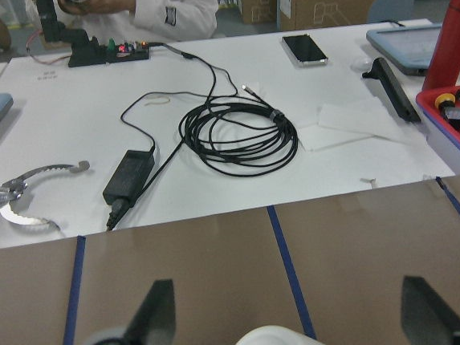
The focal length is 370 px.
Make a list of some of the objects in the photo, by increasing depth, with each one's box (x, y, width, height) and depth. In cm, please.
- black power adapter: [103, 150, 51, 80], 56.7 cm
- coiled black cable: [120, 43, 179, 154], 71.0 cm
- black plastic handle: [362, 57, 59, 66], 82.3 cm
- smartphone: [283, 34, 45, 33], 95.0 cm

